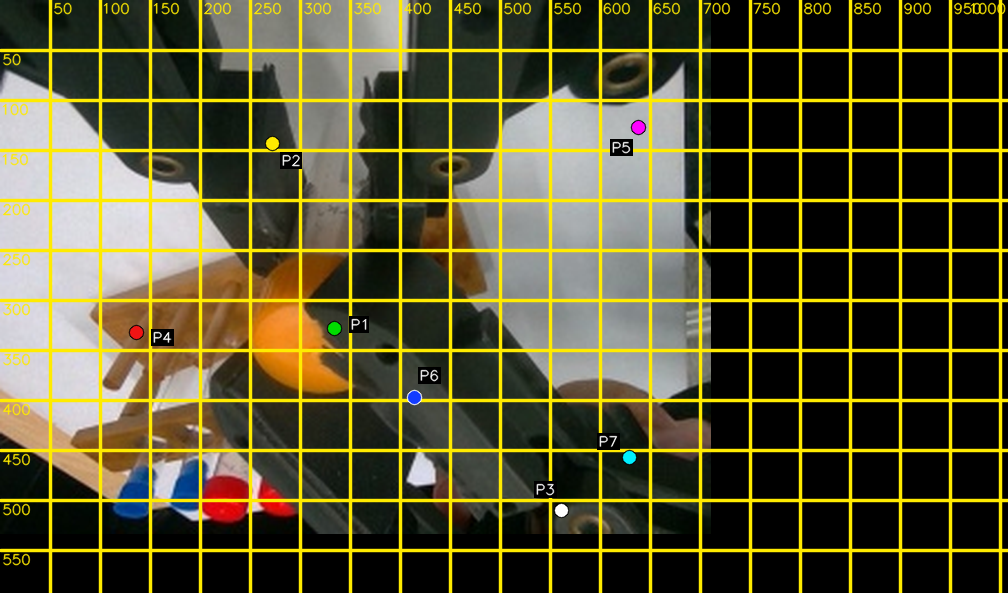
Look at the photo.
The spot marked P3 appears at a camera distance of 6 centimetres.
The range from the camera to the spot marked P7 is 7 centimetres.
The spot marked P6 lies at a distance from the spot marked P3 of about 3 centimetres.
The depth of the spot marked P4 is 29 centimetres.
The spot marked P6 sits 6 centimetres from the camera.
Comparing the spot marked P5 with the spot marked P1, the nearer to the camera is the spot marked P1.
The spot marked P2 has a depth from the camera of 8 centimetres.
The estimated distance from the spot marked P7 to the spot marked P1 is 5 centimetres.
